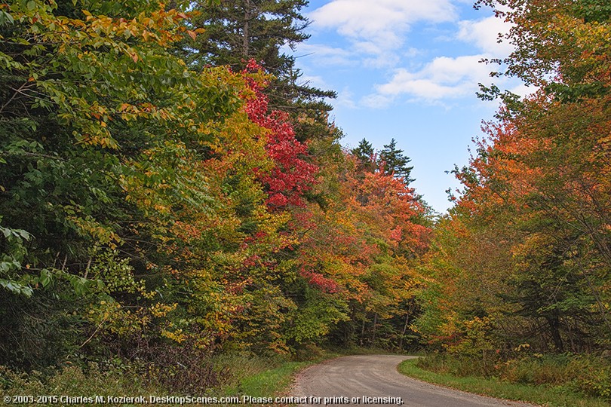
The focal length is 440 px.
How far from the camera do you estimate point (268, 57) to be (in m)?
23.5

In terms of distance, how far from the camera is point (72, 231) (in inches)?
302

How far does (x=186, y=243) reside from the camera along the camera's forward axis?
37.8ft

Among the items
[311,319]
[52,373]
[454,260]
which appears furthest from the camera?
[311,319]

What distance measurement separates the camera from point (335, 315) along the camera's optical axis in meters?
27.5

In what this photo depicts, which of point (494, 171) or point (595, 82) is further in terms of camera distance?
point (494, 171)

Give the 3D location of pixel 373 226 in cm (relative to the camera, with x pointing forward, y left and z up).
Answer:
(3731, -570, -194)

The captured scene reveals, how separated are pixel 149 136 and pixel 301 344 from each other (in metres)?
21.8

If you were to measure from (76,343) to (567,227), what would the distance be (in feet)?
45.3

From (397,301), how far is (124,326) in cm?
3581

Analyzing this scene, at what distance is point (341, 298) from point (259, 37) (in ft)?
55.0

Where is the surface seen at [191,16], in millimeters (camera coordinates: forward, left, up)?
(4719, 1221, 1994)

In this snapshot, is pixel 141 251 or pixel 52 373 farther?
pixel 141 251

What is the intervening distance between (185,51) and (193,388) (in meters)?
15.2

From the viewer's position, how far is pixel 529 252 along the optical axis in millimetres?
15508

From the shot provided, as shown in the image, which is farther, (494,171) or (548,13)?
(494,171)

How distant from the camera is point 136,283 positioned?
28.9ft

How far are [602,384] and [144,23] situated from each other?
550 inches

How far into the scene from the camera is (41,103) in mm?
5238

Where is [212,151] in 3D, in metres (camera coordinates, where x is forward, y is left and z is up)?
(14.32, 3.02, 1.70)

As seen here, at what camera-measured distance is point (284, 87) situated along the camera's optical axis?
23.8m

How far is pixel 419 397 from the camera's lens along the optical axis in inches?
498

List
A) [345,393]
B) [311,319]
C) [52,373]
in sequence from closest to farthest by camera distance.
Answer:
[52,373]
[345,393]
[311,319]
